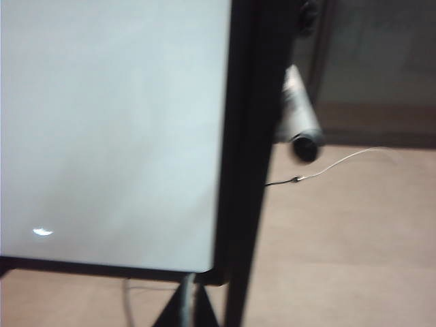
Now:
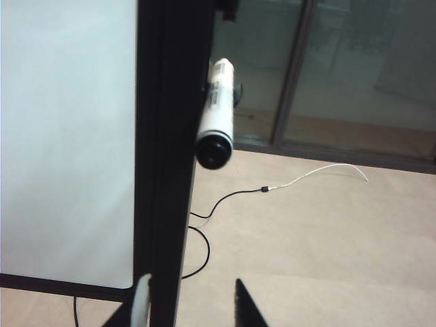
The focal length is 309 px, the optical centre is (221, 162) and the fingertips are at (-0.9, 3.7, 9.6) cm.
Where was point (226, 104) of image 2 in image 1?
[307, 106]
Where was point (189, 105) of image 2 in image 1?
[270, 110]
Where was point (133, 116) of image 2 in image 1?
[218, 124]
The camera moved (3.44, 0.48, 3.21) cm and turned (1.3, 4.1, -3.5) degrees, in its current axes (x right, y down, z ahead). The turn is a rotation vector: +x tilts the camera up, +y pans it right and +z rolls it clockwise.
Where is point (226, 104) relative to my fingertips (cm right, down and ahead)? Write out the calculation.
Match in image 1: (307, 106)
Lens distortion: small
Without the rotation = (307, 106) rotated by (-1.3, -4.1, 3.5) degrees = (286, 119)
Shift in x = 286 - 226 = 60 px
Pixels from centre = 286 - 221 = 65 px
Depth = (focal length * move right - pixels from centre * move ahead) / shift = (309 * 3.44 - 65 * 3.21) / 60 = (1062.96 - 208.65) / 60 = 854.31 / 60 = 14.2 cm
Right of the camera = (x - centre x) * depth / focal length = (226 - 221) * 14.2 / 309 = 0.2 cm
Down from the camera = (y - centre y) * depth / focal length = (104 - 162) * 14.2 / 309 = -2.7 cm
From the fingertips = (right, down, depth) - fingertips = (0.2, -2.7, 14.2) - (-0.9, 3.7, 9.6) = (1.1, -6.4, 4.6) cm
If I closed now, would that point be between the fingertips? no
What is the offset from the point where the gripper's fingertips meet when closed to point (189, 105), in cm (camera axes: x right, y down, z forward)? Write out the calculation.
Match in image 1: (270, 110)
Lens distortion: small
Without the rotation = (270, 110) rotated by (-1.3, -4.1, 3.5) degrees = (250, 120)
Shift in x = 250 - 189 = 61 px
Pixels from centre = 250 - 221 = 29 px
Depth = (focal length * move right - pixels from centre * move ahead) / shift = (309 * 3.44 - 29 * 3.21) / 61 = (1062.96 - 93.09) / 61 = 969.87 / 61 = 15.9 cm
Right of the camera = (x - centre x) * depth / focal length = (189 - 221) * 15.9 / 309 = -1.6 cm
Down from the camera = (y - centre y) * depth / focal length = (105 - 162) * 15.9 / 309 = -2.9 cm
From the fingertips = (right, down, depth) - fingertips = (-1.6, -2.9, 15.9) - (-0.9, 3.7, 9.6) = (-0.7, -6.6, 6.3) cm
If I closed now, would that point be between the fingertips? no
